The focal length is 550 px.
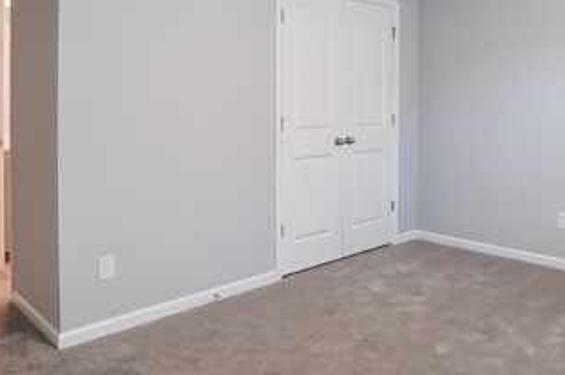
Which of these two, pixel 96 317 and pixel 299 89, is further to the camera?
pixel 299 89

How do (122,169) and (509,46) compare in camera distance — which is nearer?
(122,169)

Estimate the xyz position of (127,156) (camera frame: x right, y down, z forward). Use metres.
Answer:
(-0.82, -0.18, 3.12)

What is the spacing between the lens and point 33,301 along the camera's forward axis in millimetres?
3347

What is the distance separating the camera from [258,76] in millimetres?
3650

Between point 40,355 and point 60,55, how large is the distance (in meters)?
1.46

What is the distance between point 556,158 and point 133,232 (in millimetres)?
2997

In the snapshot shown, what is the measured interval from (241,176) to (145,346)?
117 cm

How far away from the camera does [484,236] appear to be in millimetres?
4485

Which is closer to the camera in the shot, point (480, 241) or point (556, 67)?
point (556, 67)

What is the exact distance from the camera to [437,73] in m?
4.65

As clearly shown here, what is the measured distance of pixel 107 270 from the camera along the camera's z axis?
10.3ft

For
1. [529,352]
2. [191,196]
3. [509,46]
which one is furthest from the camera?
[509,46]

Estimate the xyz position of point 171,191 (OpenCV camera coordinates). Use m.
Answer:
(-0.63, 0.00, 3.31)

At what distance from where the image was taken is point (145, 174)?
10.5ft

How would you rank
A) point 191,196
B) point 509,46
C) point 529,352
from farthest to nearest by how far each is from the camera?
point 509,46, point 191,196, point 529,352

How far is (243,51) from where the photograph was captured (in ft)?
11.6

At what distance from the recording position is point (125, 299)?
10.6 feet

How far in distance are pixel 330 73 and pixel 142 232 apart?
1.82 meters

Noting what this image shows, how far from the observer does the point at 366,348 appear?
2836 mm

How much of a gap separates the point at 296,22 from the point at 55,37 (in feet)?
5.34

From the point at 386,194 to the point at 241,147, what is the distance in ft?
5.35

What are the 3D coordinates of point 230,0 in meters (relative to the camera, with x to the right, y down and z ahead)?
(-0.32, -1.19, 3.44)
